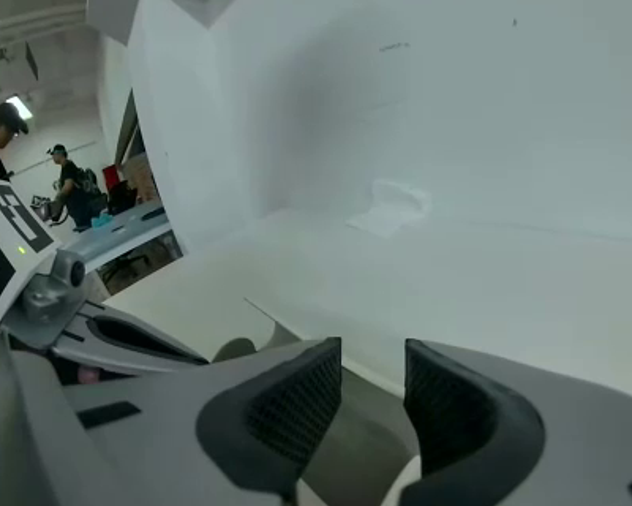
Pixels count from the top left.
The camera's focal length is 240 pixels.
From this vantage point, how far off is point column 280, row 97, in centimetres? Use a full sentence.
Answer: From where the picture was taken, point column 280, row 97 is about 46.9 centimetres away.
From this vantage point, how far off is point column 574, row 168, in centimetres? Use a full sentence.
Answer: From where the picture was taken, point column 574, row 168 is about 17.0 centimetres away.
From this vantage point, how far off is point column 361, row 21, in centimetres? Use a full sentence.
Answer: From where the picture was taken, point column 361, row 21 is about 26.8 centimetres away.
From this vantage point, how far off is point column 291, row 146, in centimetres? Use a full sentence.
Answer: From where the picture was taken, point column 291, row 146 is about 51.8 centimetres away.
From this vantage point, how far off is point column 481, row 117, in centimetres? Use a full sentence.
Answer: From where the picture was taken, point column 481, row 117 is about 22.8 centimetres away.
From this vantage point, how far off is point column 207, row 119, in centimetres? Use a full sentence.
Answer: From where the picture was taken, point column 207, row 119 is about 64.8 centimetres away.
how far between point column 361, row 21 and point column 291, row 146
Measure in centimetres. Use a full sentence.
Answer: Going straight from point column 361, row 21 to point column 291, row 146 covers 29.9 centimetres.
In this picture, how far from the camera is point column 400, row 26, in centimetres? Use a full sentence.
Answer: From where the picture was taken, point column 400, row 26 is about 23.4 centimetres away.
